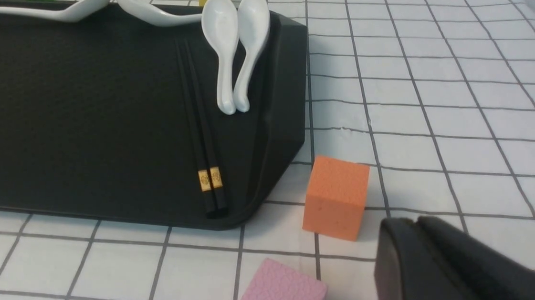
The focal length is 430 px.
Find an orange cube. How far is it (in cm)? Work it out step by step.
Position in the image: (336, 197)
Edge pixels: (328, 236), (343, 161)
Span in pixels = √((343 - 328)² + (236 - 161)²) = 76 px
True span ≈ 5.0 cm
Distance from the camera = focal length · true span / span in pixels = 430 · 5.0 / 76 = 28.3 cm
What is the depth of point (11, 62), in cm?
43.1
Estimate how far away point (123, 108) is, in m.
0.37
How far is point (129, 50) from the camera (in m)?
0.44
